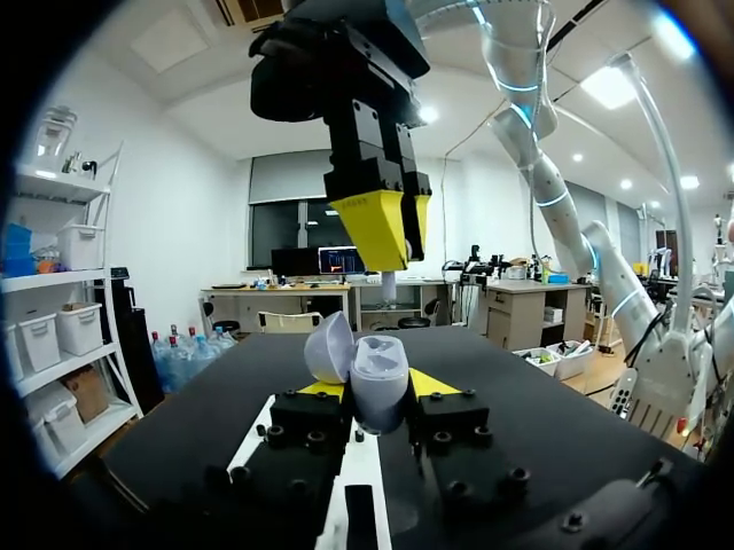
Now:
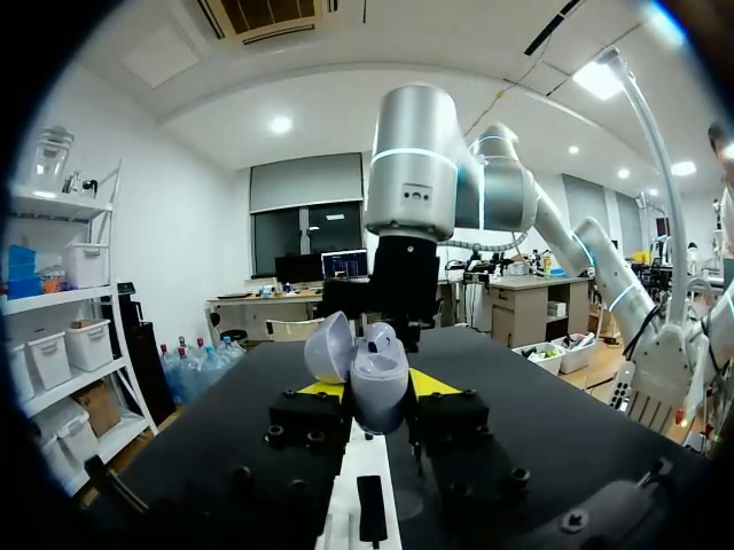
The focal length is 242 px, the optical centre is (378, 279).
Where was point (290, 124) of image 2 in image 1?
hidden
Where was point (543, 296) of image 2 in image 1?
[540, 301]
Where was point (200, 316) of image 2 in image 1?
[193, 305]
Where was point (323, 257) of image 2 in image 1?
[320, 251]
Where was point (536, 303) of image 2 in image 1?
[532, 307]
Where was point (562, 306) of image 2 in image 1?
[559, 312]
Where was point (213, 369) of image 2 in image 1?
[203, 359]
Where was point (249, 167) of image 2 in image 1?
[251, 158]
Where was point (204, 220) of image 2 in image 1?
[203, 209]
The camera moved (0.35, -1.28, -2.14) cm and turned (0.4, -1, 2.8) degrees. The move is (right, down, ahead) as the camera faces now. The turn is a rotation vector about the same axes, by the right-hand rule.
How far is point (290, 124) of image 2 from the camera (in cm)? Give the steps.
In image 1: hidden, so can't triangulate
Depth ≈ 197.5 cm
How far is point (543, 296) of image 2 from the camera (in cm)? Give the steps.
In image 1: (540, 301)
Lens distortion: too large to triangulate
Depth ≈ 160.6 cm
